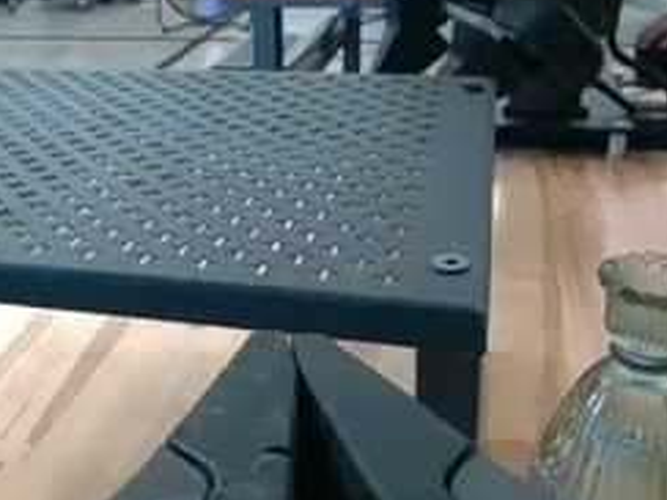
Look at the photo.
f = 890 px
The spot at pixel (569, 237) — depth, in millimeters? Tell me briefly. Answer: The spot at pixel (569, 237) sits 583 mm from the camera.
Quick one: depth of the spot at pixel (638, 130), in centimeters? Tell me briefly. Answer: The depth of the spot at pixel (638, 130) is 73 cm.
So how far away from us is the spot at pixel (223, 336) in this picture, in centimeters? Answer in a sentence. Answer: Looking through the camera, the spot at pixel (223, 336) is about 46 cm away.
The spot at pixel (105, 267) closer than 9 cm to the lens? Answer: no
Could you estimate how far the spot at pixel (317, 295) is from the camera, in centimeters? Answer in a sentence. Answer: The estimated depth of the spot at pixel (317, 295) from the camera is 22 cm.
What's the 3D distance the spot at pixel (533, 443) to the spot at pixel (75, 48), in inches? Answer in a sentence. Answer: Measured in 3D, the distance from the spot at pixel (533, 443) to the spot at pixel (75, 48) is 132 in.
